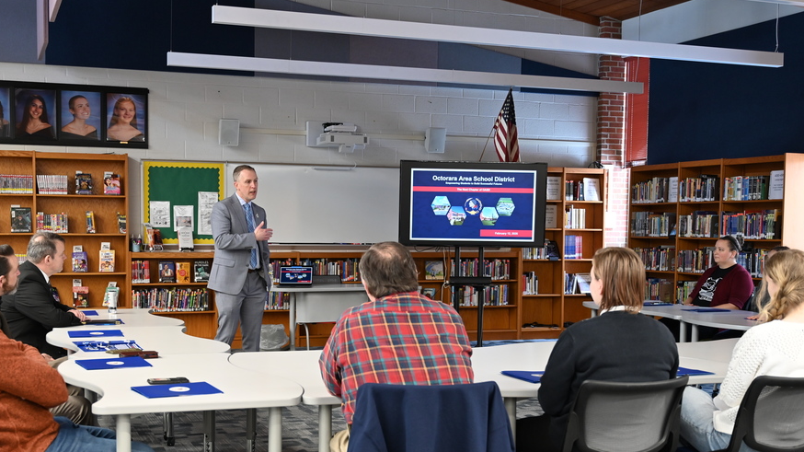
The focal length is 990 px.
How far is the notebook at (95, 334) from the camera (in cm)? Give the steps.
Edge pixels: (67, 334), (122, 332)
True size ≈ 31.4 cm
Apparent size = √((122 − 67)² + (334 − 332)²) = 55 px
Depth = focal length × true size / apparent size = 990 × 31.4 / 55 = 565.2 cm
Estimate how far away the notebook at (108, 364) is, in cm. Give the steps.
Edge pixels: (78, 365), (147, 361)
True size ≈ 31.4 cm
Apparent size = √((147 − 78)² + (365 − 361)²) = 69 px
Depth = focal length × true size / apparent size = 990 × 31.4 / 69 = 450.5 cm
